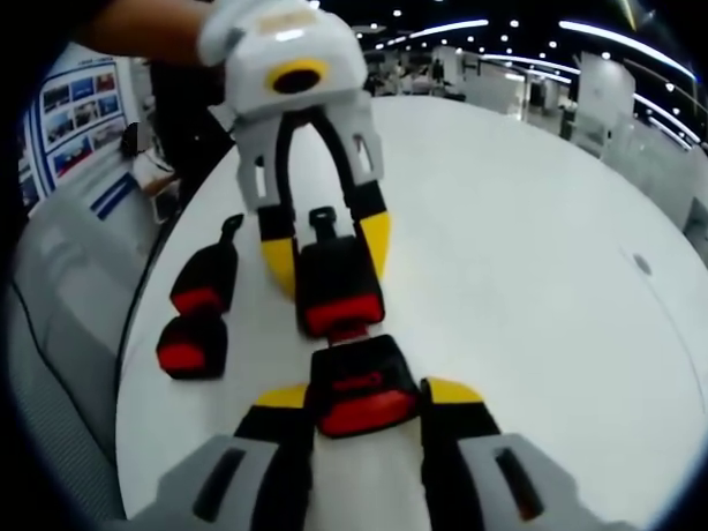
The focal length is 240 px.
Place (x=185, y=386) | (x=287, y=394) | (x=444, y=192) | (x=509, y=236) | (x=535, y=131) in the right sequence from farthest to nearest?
(x=535, y=131) > (x=444, y=192) > (x=509, y=236) > (x=185, y=386) > (x=287, y=394)

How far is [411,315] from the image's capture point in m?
0.15

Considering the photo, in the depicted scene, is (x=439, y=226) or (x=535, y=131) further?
(x=535, y=131)

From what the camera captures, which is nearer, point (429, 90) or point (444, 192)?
point (444, 192)

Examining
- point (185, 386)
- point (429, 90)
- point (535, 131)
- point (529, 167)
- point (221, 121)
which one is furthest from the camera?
point (429, 90)

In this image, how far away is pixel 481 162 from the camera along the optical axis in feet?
1.13

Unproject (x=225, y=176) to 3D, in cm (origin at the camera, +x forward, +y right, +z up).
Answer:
(43.2, -26.7, 18.8)

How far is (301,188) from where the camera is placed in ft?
1.03

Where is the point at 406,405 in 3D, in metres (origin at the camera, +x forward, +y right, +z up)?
(0.094, 0.023, -0.063)

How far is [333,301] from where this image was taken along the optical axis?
0.13m

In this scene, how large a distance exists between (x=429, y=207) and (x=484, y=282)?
0.369ft

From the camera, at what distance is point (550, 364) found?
0.11 metres

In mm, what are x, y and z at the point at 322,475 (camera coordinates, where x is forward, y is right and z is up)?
(89, -17, -106)

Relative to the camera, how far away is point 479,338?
135 mm

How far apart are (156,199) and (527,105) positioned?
249.45 inches

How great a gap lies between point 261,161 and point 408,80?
5.83 metres

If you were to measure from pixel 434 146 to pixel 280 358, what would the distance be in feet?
1.45

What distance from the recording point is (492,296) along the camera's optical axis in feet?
0.51

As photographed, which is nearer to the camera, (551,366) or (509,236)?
(551,366)

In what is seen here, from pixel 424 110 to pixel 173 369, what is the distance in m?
1.03

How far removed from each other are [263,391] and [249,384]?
0.01 metres

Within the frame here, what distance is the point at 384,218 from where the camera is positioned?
6.22 inches

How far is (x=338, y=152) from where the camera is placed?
0.14 m
